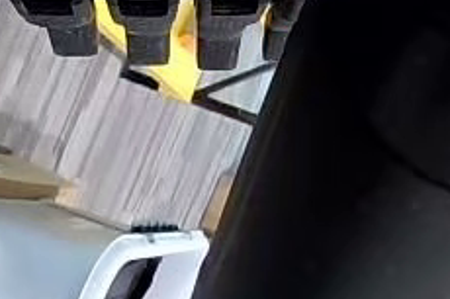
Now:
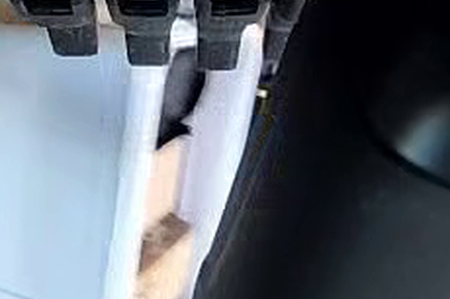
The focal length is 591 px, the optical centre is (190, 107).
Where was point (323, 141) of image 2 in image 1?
on the gripper
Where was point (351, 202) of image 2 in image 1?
on the gripper
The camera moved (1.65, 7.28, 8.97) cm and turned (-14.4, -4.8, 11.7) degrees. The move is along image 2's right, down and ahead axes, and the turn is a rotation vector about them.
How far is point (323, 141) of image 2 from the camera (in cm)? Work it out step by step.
In image 1: it moves with the camera, so can't triangulate
Depth ~ 5.7 cm
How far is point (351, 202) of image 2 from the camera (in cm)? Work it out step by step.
In image 1: it moves with the camera, so can't triangulate
Depth ~ 5.6 cm
